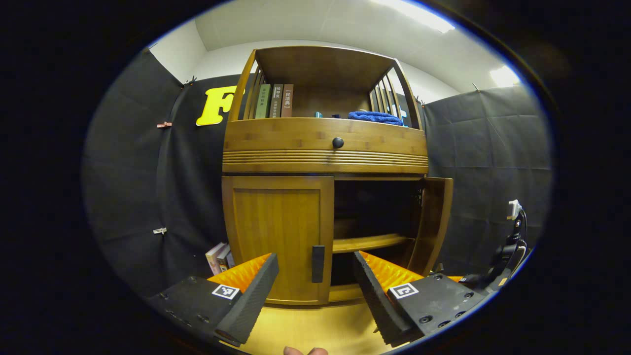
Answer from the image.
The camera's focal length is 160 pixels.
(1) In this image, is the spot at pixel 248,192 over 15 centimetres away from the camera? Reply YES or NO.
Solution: YES
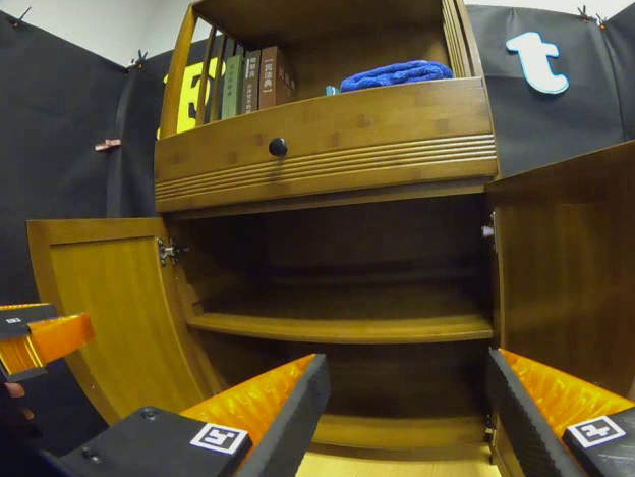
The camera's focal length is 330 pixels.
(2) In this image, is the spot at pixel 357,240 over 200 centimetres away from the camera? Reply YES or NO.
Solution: NO
